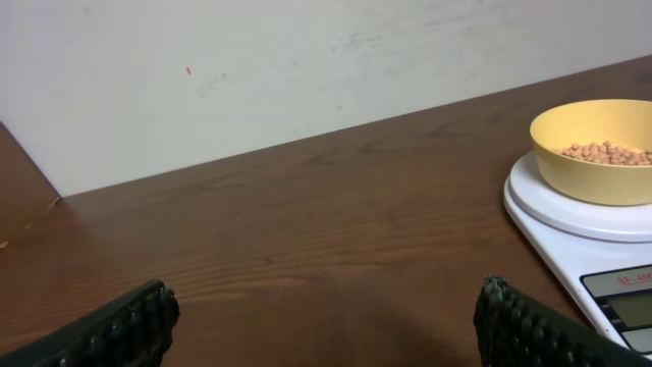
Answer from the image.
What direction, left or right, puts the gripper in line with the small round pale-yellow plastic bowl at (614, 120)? Pretty sure it's right.
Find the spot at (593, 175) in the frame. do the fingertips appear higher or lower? The fingertips are lower in the frame.
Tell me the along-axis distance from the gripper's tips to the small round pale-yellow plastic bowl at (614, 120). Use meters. Around 0.230 meters to go.
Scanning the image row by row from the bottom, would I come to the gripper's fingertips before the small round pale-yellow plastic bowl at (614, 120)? Yes.
